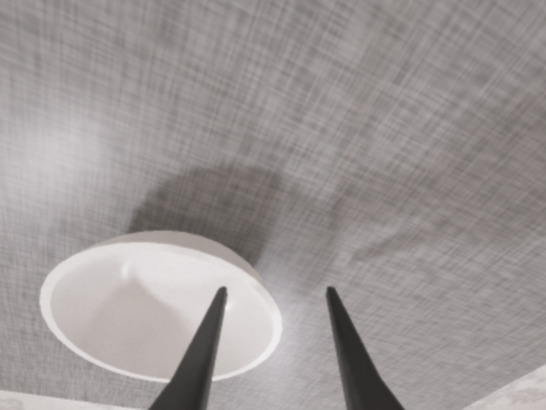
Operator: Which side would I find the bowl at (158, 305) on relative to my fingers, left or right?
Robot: left
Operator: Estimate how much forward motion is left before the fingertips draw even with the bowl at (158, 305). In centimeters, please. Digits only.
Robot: 0.9
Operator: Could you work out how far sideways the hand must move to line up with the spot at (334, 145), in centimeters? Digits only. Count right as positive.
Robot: +1.9
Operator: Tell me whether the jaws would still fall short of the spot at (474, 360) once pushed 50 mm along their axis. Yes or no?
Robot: no
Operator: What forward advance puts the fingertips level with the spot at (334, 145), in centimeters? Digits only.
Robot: 1.1
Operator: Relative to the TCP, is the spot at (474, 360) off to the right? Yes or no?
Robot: yes
